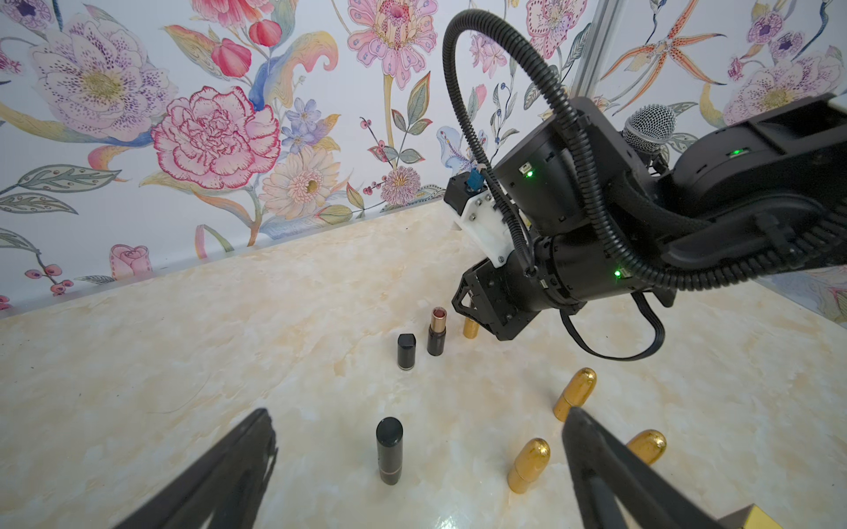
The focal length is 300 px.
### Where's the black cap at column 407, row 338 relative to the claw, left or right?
Should be left.

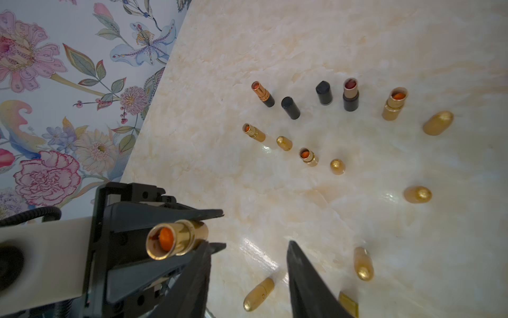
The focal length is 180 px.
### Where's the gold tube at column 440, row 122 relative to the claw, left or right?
Should be right.

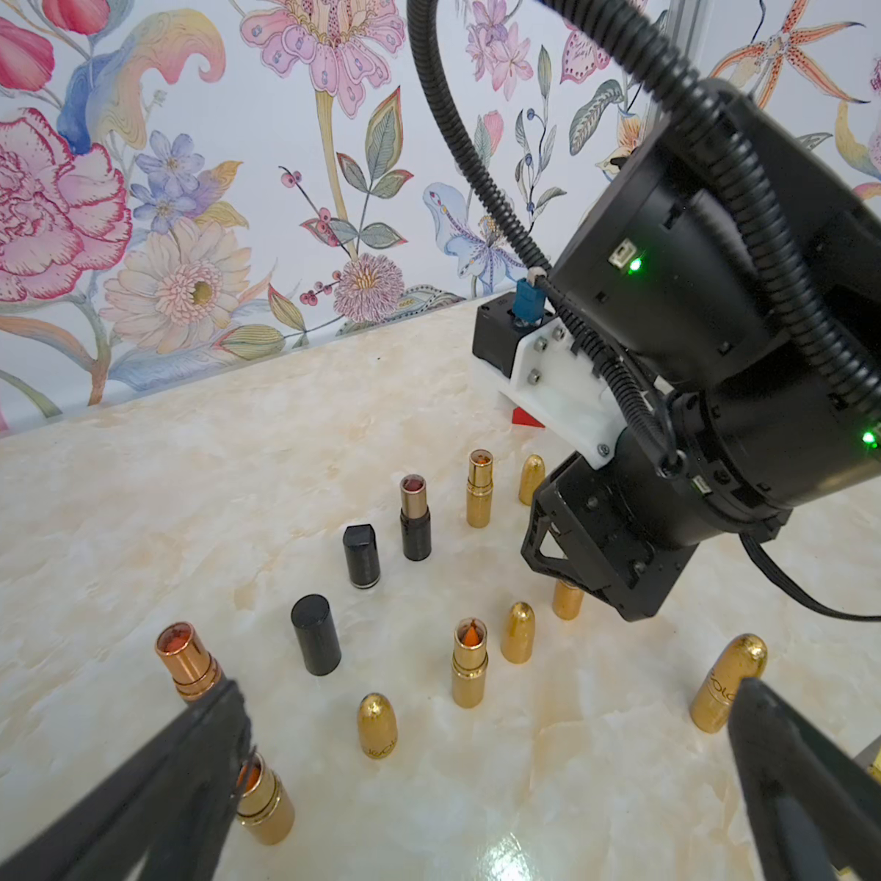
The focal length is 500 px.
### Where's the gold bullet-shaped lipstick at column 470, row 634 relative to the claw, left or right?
Should be left.

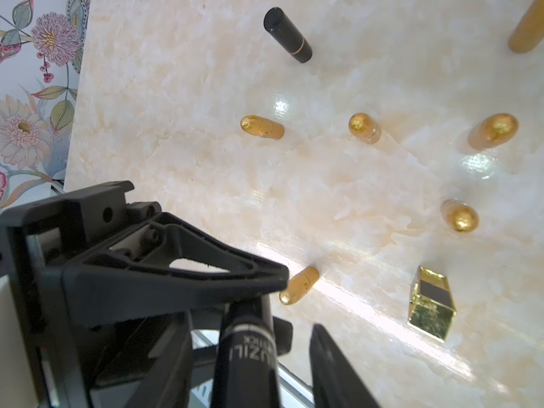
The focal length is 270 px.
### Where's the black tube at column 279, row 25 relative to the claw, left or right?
Should be right.

